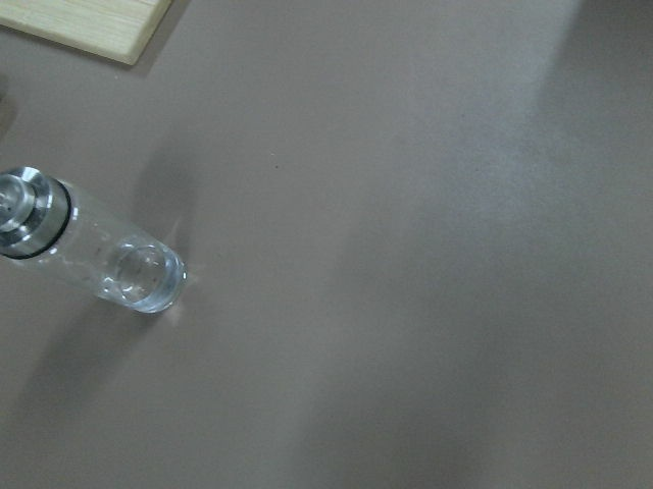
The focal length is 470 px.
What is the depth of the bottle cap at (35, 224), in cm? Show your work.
Physical size ≈ 4.9 cm
Endpoints: (35, 169), (35, 255)
Size in the image = 255 - 169 = 86 px
Distance = focal length × physical size / size in the image = 470 × 4.9 / 86 = 26.8 cm
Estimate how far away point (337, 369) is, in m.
0.376
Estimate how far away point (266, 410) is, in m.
0.376
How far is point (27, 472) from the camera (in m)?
0.391
